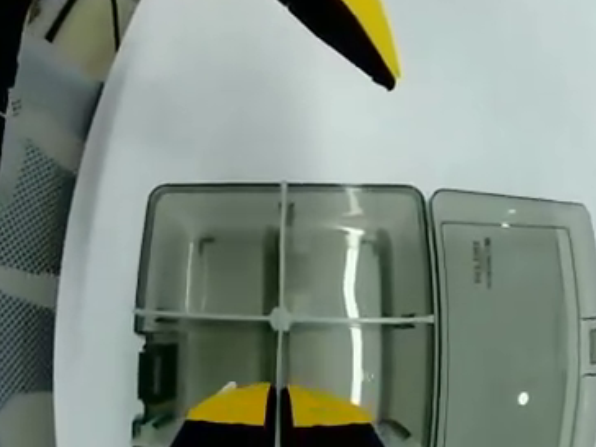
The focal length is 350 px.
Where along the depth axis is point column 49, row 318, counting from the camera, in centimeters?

Approximately 21 centimeters.

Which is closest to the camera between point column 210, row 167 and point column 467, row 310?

That would be point column 467, row 310.

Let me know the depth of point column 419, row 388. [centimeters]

Approximately 13 centimeters.

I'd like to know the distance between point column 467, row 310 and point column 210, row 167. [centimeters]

My estimate is 15 centimeters.

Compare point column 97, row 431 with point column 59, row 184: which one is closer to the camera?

Going with point column 97, row 431.

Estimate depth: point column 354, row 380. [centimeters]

Approximately 15 centimeters.

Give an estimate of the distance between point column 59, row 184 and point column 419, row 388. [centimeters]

My estimate is 25 centimeters.

